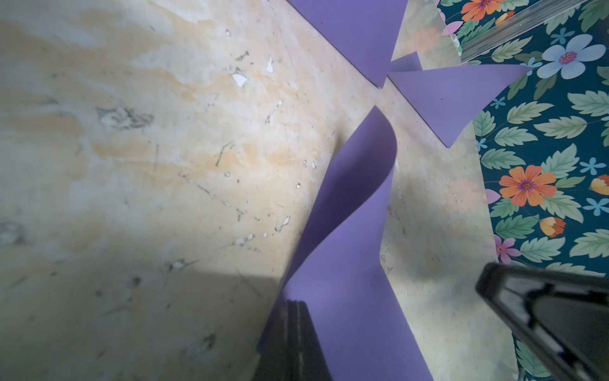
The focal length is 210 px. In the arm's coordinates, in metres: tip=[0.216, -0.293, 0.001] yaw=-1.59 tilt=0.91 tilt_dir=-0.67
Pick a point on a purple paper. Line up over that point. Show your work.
Purple paper: pixel (449, 94)
Where the gripper would land: (295, 311)
Offset right in the picture ≈ 0.231 m
Offset up in the picture ≈ 0.193 m
Picture right, in the arm's axes = (cos(yaw), sin(yaw)) = (cos(-1.59), sin(-1.59)) = (-0.019, -1.000)
Picture up, in the arm's axes = (-sin(yaw), cos(yaw)) = (1.000, -0.019)
Move = offset right × picture right + offset up × picture up = 0.231 × (-0.019, -1.000) + 0.193 × (1.000, -0.019) = (0.189, -0.235) m
Goal = tip + move = (0.216, -0.293) + (0.189, -0.235) = (0.405, -0.528) m
Distance to move = √(0.189² + (-0.235)²) = 0.302 m
Lined up before the move (within 0.02 m)? 0.302 ≥ 0.02, so no
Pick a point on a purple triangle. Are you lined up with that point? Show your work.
Purple triangle: pixel (360, 25)
Where the gripper would land: (295, 311)
Offset right in the picture ≈ 0.057 m
Offset up in the picture ≈ 0.176 m
Picture right, in the arm's axes = (cos(yaw), sin(yaw)) = (cos(-1.59), sin(-1.59)) = (-0.019, -1.000)
Picture up, in the arm's axes = (-sin(yaw), cos(yaw)) = (1.000, -0.019)
Move = offset right × picture right + offset up × picture up = 0.057 × (-0.019, -1.000) + 0.176 × (1.000, -0.019) = (0.175, -0.060) m
Goal = tip + move = (0.216, -0.293) + (0.175, -0.060) = (0.391, -0.353) m
Distance to move = √(0.175² + (-0.060)²) = 0.185 m
Lined up (within 0.02 m)? 0.185 ≥ 0.02, so no
